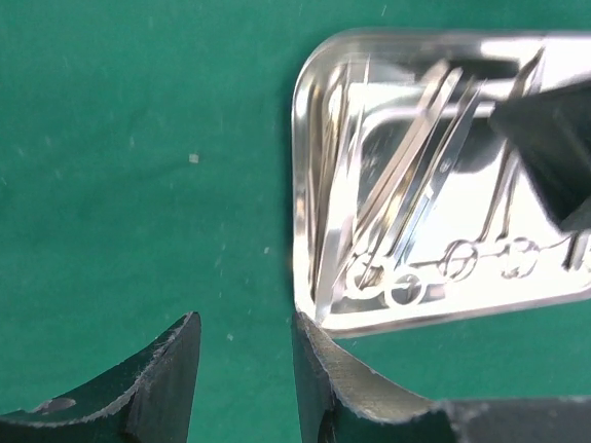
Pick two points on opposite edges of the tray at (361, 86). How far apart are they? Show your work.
Physical span ≈ 17.0 cm
Opposite edges: (441, 32), (441, 321)
Span in pixels = 321 − 32 = 289 px
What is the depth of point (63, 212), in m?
0.19
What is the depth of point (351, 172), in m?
0.22
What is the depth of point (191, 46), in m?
0.18
